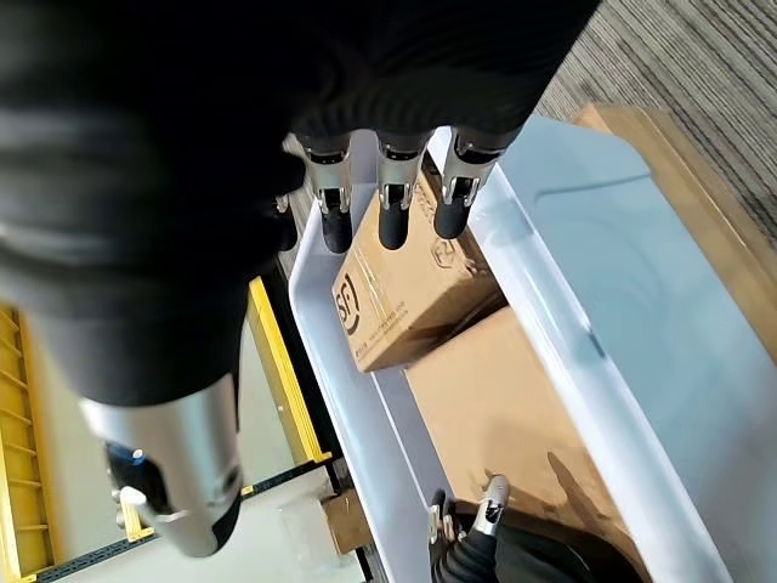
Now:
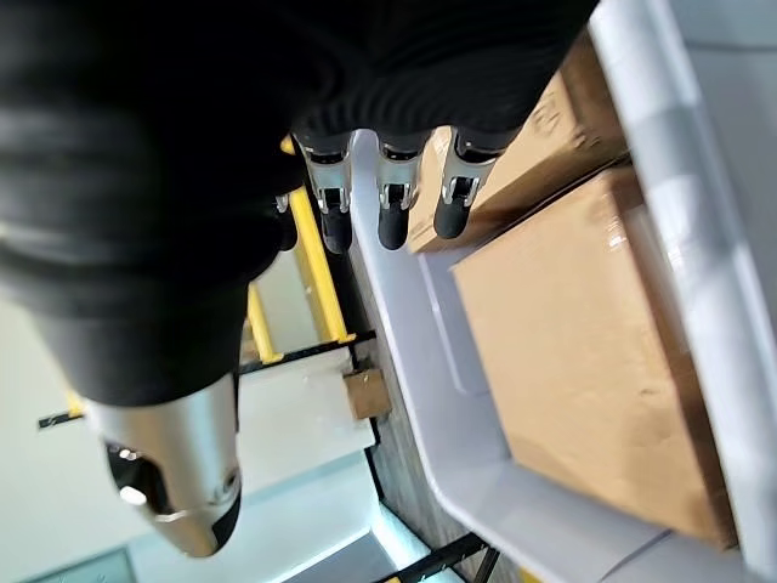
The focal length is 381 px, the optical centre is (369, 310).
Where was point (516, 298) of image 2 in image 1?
[463, 408]
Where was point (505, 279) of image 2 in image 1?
[449, 390]
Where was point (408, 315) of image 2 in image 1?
[365, 434]
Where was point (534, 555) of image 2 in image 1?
out of view
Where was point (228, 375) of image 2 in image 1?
on the gripper
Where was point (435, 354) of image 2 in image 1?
[398, 474]
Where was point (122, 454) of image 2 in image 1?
on the gripper
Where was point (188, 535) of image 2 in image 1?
on the gripper
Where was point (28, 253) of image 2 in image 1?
on the gripper
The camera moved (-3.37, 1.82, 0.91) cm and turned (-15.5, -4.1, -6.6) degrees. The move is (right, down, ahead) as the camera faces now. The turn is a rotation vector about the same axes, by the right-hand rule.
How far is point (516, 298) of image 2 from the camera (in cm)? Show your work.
Same point in image 1: (463, 408)
Lens distortion: small
Corrected for the turn = (463, 408) rotated by (15.5, 4.1, 6.6) degrees = (483, 315)
Shift in x = 483 − 516 = -33 px
Pixels from centre = 483 − 369 = 114 px
Depth = (focal length × move right − pixels from centre × move ahead) / shift = (381 × (-3.37) − 114 × 0.91) / (-33) = (-1283.97 − 103.74) / (-33) = -1387.71 / (-33) = 42.1 cm
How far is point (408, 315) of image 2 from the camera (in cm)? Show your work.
Same point in image 1: (365, 434)
Lens distortion: small
Corrected for the turn = (365, 434) rotated by (15.5, 4.1, 6.6) degrees = (384, 327)
Shift in x = 384 − 408 = -24 px
Pixels from centre = 384 − 369 = 15 px
Depth = (focal length × move right − pixels from centre × move ahead) / shift = (381 × (-3.37) − 15 × 0.91) / (-24) = (-1283.97 − 13.65) / (-24) = -1297.62 / (-24) = 54.1 cm
